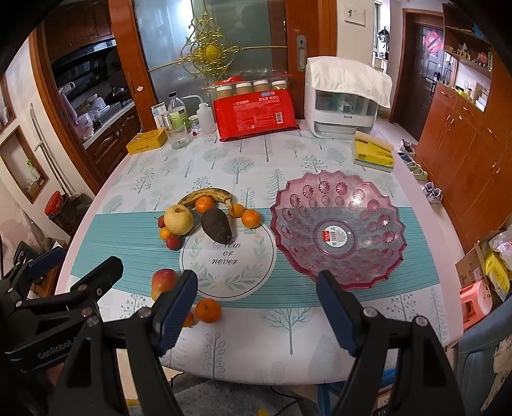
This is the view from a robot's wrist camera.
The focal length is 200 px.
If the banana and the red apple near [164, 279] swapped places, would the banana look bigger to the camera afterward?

yes

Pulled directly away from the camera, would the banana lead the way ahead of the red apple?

yes

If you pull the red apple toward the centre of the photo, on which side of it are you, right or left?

right

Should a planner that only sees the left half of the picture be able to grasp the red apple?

yes

